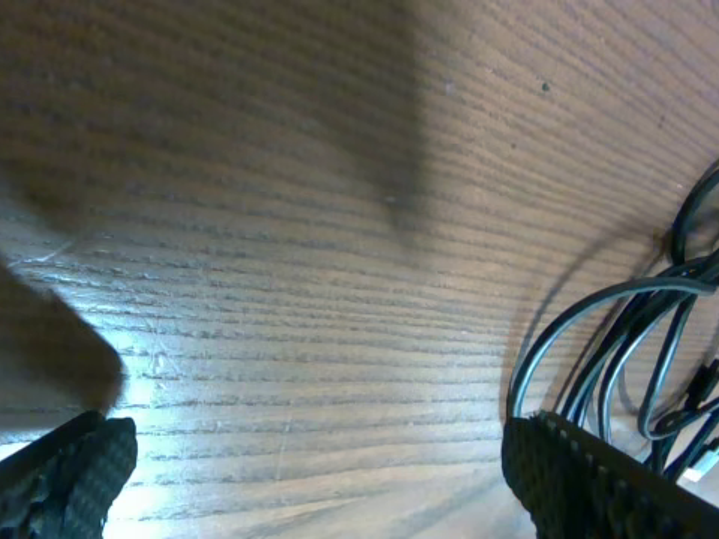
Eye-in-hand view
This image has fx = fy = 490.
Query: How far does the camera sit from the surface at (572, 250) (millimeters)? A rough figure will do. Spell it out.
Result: One hundred seventy-four millimetres.
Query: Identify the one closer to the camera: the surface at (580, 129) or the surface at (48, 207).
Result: The surface at (48, 207).
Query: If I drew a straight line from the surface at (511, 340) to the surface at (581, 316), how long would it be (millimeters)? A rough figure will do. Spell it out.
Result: Forty-one millimetres.
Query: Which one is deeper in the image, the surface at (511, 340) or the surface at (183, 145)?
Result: The surface at (511, 340).
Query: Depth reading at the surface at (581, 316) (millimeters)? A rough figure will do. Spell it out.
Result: One hundred ninety-six millimetres.
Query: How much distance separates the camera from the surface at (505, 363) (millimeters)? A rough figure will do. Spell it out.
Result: One hundred seventy-seven millimetres.
